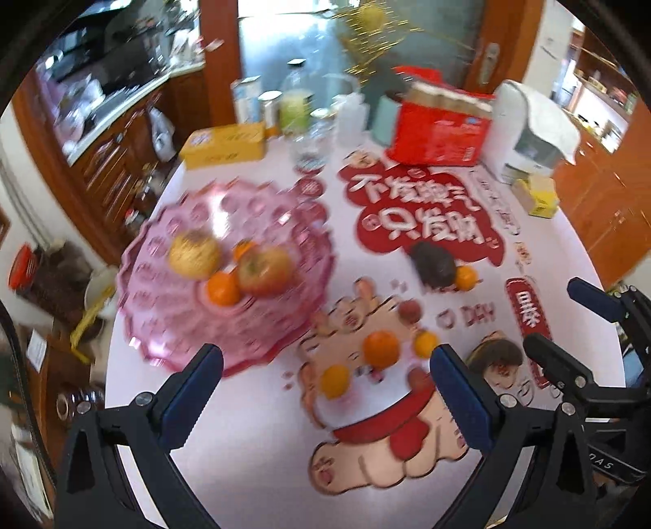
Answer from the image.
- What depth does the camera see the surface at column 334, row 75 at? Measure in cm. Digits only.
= 48.5
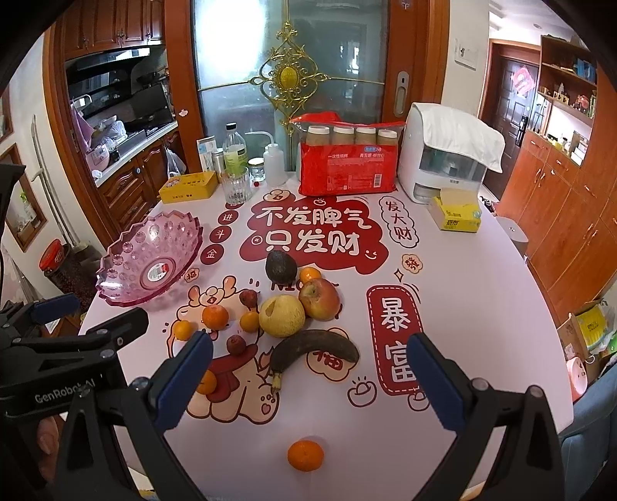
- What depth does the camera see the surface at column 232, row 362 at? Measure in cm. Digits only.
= 33.6
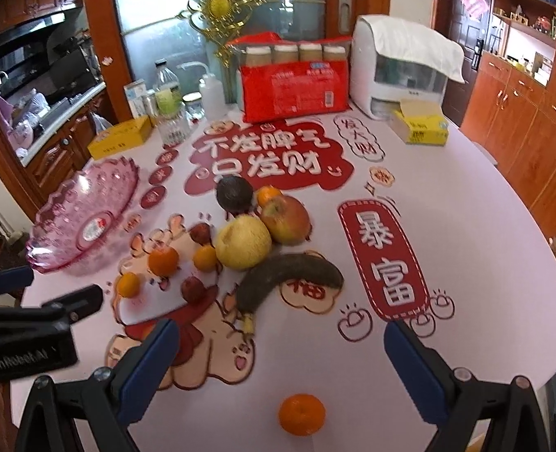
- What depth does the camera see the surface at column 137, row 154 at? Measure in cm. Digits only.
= 55.6
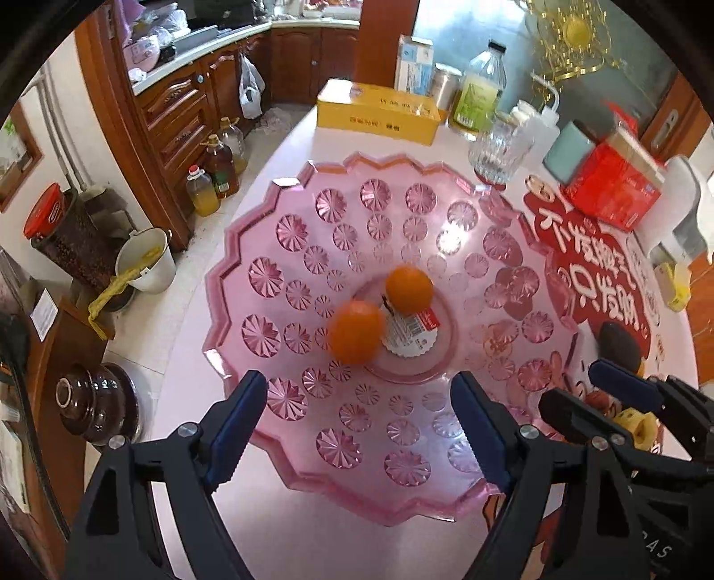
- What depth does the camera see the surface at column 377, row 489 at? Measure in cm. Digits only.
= 12.0
